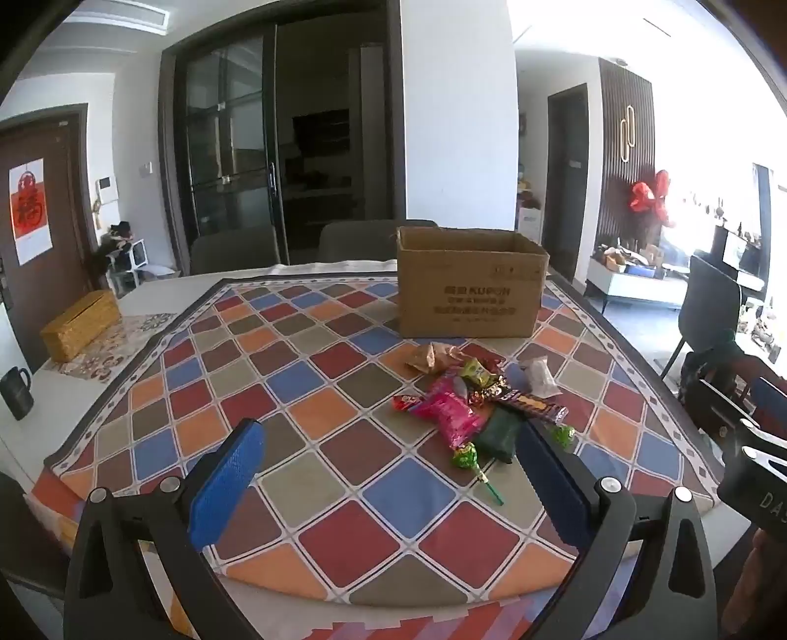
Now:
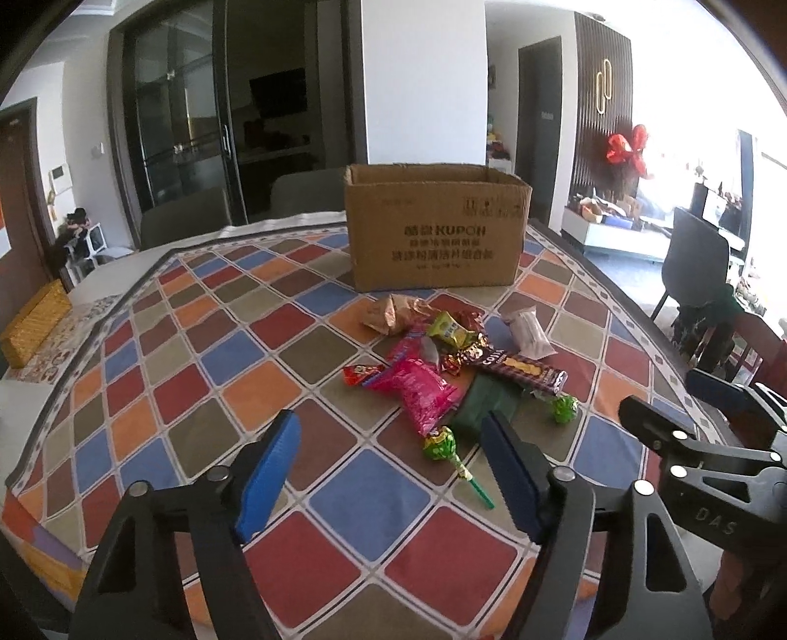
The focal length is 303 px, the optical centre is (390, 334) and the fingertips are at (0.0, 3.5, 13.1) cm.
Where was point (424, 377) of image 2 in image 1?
[455, 406]
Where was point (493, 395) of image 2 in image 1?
[508, 422]
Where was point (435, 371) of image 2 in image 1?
[464, 403]
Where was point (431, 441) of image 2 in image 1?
[459, 452]
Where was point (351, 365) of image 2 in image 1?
[398, 395]
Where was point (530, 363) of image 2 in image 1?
[539, 400]
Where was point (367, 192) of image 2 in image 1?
[415, 256]
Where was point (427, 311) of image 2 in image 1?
[460, 357]
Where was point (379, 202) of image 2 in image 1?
[425, 265]
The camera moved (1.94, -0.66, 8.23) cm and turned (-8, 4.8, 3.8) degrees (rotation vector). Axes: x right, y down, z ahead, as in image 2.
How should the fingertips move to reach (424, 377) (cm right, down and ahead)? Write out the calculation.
Same point in image 1: (455, 406)
Lens distortion: too large to triangulate
Depth by eye ≈ 24.4 cm
Right of the camera = (x - centre x) × depth / focal length = (424 - 390) × 24.4 / 303 = 2.7 cm
Down from the camera = (y - centre y) × depth / focal length = (377 - 334) × 24.4 / 303 = 3.5 cm
From the fingertips = (right, down, depth) - fingertips = (2.7, 3.5, 24.4) - (0.0, 3.5, 13.1) = (2.7, 0.0, 11.3) cm
Is that point where the fingertips would close? no
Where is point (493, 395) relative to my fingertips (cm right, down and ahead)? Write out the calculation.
Same point in image 1: (508, 422)
Lens distortion: too large to triangulate
Depth by eye ≈ 25.3 cm
Right of the camera ≈ 9.1 cm
Down from the camera ≈ 5.3 cm
From the fingertips = (right, down, depth) - fingertips = (9.1, 5.3, 25.3) - (0.0, 3.5, 13.1) = (9.1, 1.8, 12.2) cm
Is that point where the fingertips would close? no
